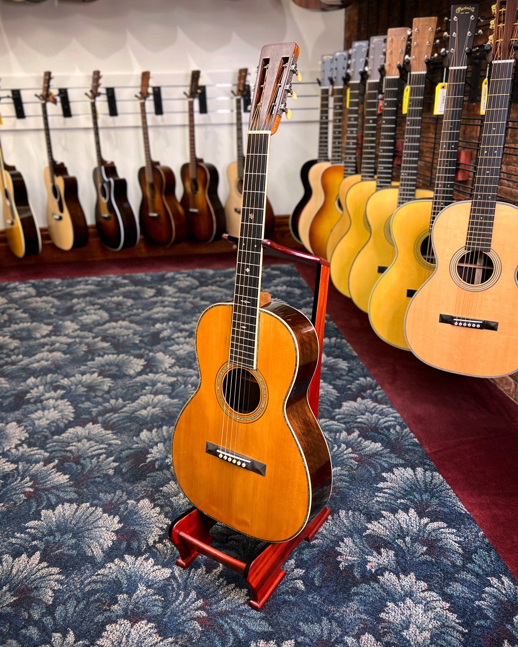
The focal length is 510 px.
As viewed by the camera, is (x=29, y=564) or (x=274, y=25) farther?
(x=274, y=25)

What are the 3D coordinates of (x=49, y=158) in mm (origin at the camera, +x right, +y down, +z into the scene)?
(-1653, -1303, 4051)

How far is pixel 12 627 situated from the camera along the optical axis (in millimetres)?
1350

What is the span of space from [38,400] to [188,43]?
3.25m

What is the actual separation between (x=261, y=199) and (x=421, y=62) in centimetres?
166

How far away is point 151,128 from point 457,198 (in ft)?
9.02

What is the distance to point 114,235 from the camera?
4246 millimetres

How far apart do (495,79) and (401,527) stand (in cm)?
162

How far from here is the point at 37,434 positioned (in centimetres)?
216

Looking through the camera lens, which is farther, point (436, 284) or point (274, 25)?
point (274, 25)

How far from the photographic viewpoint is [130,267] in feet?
14.2

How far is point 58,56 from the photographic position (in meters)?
4.09

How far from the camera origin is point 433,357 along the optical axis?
2184 mm

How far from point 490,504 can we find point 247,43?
3.99 meters

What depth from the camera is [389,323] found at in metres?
2.50

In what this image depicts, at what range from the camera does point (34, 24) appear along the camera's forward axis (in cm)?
399

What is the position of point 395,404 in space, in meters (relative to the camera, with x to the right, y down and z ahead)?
(0.63, 0.37, 2.36)

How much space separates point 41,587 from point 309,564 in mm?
775

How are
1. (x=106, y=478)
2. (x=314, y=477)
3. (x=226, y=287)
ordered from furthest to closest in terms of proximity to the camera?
(x=226, y=287) > (x=106, y=478) > (x=314, y=477)

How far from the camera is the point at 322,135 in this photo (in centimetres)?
384

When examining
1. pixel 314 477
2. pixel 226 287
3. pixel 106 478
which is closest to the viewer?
pixel 314 477

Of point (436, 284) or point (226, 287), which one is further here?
point (226, 287)

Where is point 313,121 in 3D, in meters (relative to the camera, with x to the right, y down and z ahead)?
(0.48, -1.79, 4.54)
